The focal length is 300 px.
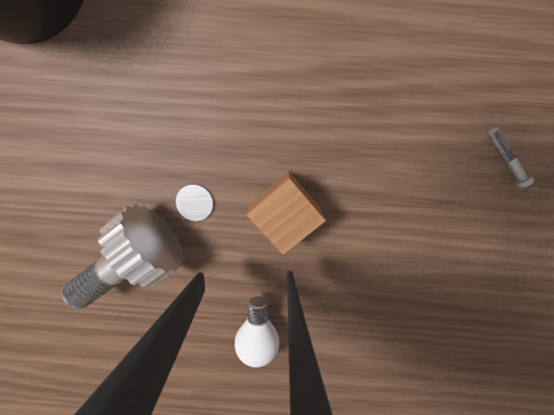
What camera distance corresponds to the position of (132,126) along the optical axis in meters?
0.185

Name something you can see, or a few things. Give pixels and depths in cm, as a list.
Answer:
- cube [285,213]: 16.4 cm
- bulb [257,335]: 19.2 cm
- coin [194,202]: 19.5 cm
- bolt [128,252]: 15.5 cm

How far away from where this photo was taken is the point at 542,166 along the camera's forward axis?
18.6 centimetres

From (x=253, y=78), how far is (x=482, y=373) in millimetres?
270

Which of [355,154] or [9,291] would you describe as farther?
[9,291]

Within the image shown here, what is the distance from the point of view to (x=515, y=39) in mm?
168

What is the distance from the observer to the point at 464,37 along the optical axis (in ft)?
0.553

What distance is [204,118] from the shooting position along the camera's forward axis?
183 millimetres

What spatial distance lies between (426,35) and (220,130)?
0.131 metres

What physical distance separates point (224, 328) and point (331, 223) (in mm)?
112

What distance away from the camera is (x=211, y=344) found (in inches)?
8.84

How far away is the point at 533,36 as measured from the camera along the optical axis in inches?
6.60

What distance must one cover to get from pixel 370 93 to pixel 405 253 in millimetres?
108

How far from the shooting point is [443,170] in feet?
0.616

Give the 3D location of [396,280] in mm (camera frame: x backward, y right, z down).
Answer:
(-208, 84, 51)

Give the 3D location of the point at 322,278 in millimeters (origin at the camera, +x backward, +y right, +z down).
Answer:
(-209, 32, 50)

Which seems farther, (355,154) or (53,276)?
(53,276)

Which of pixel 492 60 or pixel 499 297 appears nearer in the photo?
pixel 492 60
